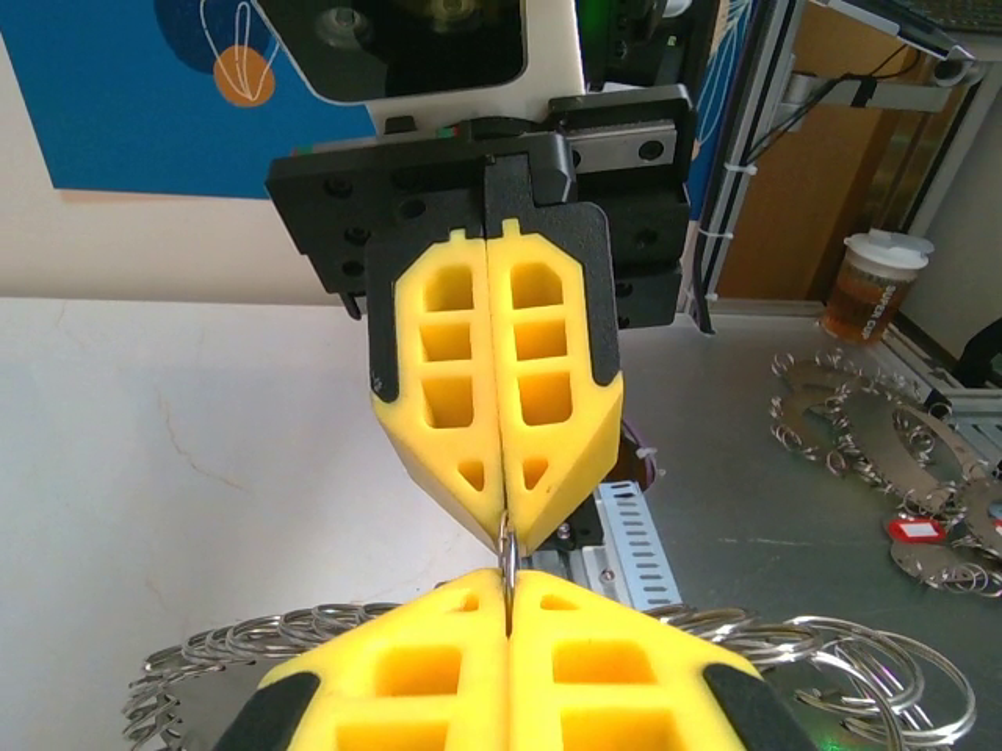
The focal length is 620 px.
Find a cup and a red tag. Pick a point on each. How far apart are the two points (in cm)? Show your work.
Cup: pixel (882, 265), depth ≈ 74.4 cm
Red tag: pixel (905, 531), depth ≈ 53.8 cm
Difference in the image plane ≈ 29.2 cm
Depth difference = 74.4 − 53.8 = 20.6 cm
Straight-line distance = √(difference in the image plane² + depth difference²) = √(29.2² + 20.6²) = 35.7 cm
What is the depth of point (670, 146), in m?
0.146
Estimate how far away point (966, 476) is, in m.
0.590
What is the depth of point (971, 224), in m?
2.235
